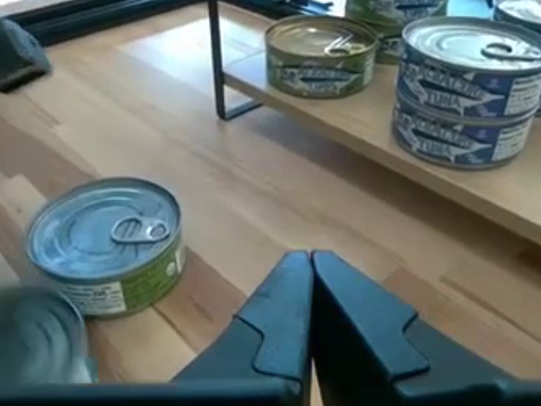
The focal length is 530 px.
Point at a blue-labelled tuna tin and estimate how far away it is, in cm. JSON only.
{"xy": [474, 64], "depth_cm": 28.4}
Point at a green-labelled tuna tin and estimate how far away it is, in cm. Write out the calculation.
Location: (103, 239)
Edges: (29, 253), (180, 241)
Size in the image = √((180 − 29)² + (253 − 241)²) = 151 px
Physical size ≈ 7.9 cm
Depth = focal length × physical size / size in the image = 530 × 7.9 / 151 = 27.7 cm
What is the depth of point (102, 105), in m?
0.48
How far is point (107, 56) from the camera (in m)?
0.57
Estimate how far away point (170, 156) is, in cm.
41.2
